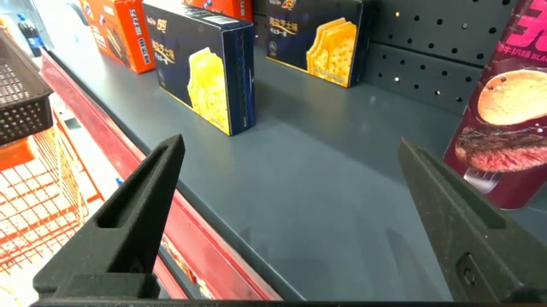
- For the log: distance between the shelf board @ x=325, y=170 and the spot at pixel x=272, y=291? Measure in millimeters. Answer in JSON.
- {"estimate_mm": 100}
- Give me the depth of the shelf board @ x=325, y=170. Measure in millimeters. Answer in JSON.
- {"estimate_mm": 224}
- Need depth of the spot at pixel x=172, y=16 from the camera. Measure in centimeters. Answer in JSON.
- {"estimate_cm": 24.2}
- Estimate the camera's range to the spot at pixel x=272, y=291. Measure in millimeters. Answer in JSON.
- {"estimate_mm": 160}
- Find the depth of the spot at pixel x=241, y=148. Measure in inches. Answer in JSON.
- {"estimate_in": 9.7}
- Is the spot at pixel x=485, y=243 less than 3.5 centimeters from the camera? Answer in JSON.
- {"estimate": false}
